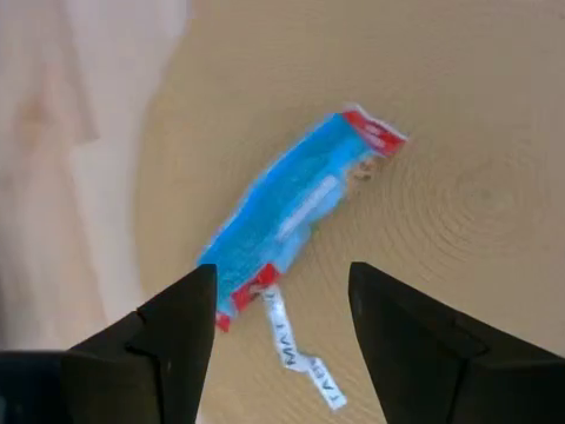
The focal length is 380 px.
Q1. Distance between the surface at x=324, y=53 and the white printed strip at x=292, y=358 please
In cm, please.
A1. About 16.4 cm

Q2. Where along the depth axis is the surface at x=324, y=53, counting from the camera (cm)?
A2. About 20.7 cm

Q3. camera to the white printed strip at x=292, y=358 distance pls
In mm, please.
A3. About 205 mm

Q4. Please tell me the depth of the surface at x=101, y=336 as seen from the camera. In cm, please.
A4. About 6.3 cm

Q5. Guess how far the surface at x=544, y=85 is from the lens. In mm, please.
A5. About 197 mm

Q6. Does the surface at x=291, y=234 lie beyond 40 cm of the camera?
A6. No

